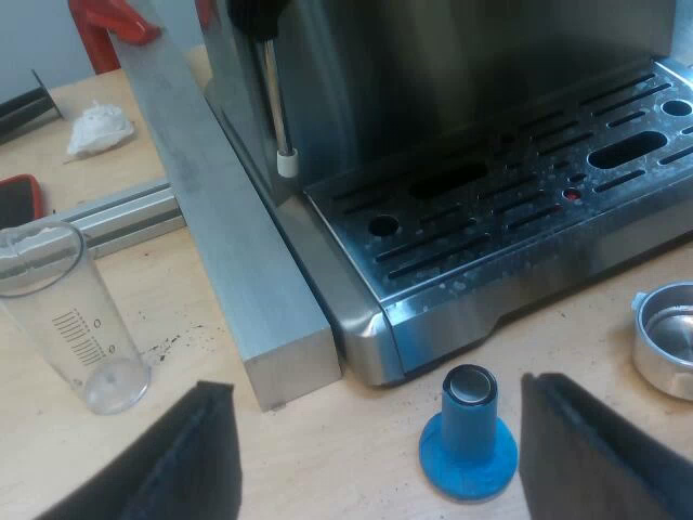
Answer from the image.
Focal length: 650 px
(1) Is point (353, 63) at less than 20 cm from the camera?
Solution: No
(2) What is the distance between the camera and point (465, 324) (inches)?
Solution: 14.8 in
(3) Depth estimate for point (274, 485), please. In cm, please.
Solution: 35.7 cm
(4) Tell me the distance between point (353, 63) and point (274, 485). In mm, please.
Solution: 246 mm
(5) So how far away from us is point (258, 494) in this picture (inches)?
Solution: 14.0 in
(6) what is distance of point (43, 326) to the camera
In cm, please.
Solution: 32.9 cm
